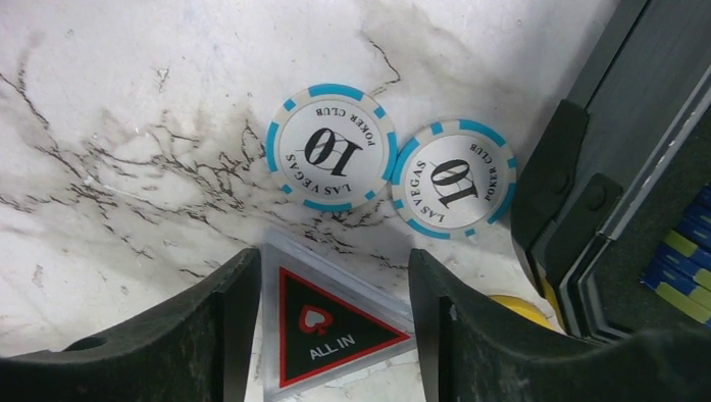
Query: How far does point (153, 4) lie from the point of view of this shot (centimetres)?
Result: Around 12.0 cm
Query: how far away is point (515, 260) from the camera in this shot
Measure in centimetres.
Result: Around 15.7 cm
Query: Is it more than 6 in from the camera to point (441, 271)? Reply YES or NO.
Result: NO
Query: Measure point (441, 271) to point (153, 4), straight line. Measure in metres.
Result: Around 0.107 m
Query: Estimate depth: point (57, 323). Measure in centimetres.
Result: Around 16.2 cm
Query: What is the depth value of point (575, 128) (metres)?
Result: Around 0.115 m
